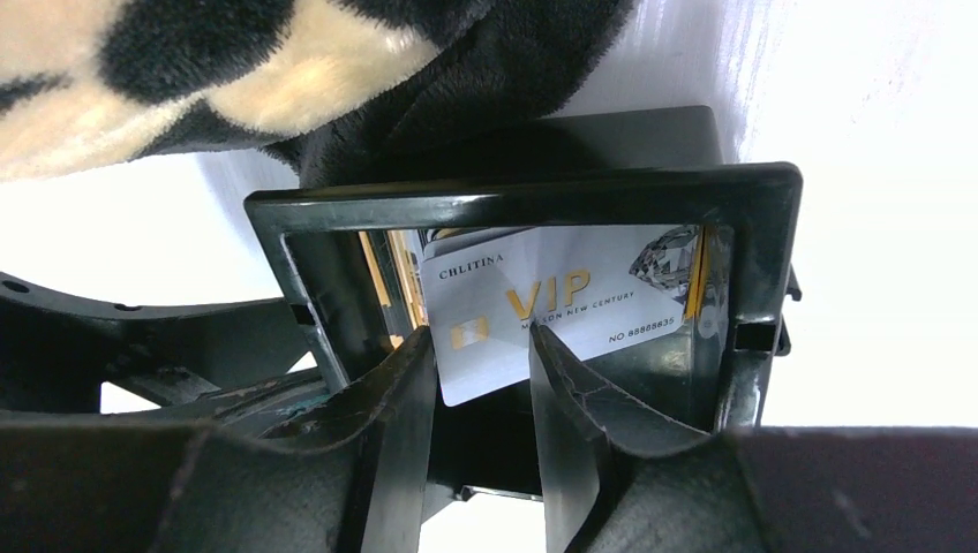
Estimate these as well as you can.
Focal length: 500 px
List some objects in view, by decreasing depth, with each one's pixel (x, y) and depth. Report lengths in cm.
leopard print plush fabric: [332, 89]; 11.8 cm
black plastic part: [759, 203]; 8.7 cm

